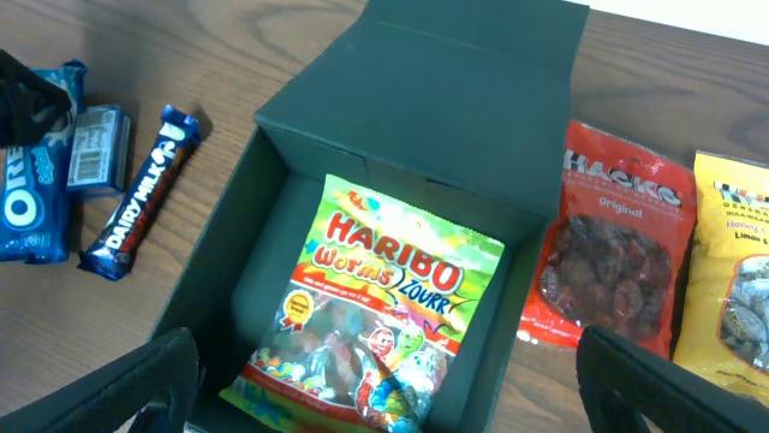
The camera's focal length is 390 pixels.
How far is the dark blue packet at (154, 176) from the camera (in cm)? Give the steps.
Actual size ≈ 14.6 cm
Edge pixels: (98, 273), (190, 115)
Apparent size = √((190 - 98)² + (273 - 115)²) = 183 px
Depth = focal length × actual size / apparent size = 390 × 14.6 / 183 = 31.1 cm
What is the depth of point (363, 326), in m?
0.27
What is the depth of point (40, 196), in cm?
30.8
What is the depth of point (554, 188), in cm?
23.8
